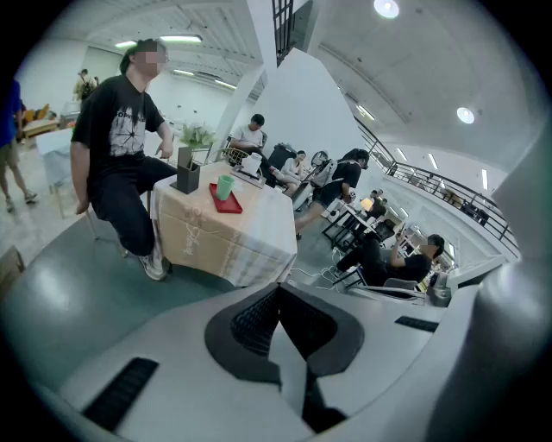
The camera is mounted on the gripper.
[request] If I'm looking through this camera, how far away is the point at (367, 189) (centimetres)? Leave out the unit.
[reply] 391.0
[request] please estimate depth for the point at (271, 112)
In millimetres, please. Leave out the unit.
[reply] 2676
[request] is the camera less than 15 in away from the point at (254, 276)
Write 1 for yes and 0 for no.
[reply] 0
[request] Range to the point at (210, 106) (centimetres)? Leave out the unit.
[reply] 333.3
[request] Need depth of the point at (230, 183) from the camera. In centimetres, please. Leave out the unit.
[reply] 47.6
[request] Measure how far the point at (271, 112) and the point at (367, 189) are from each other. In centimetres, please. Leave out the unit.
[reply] 385.1
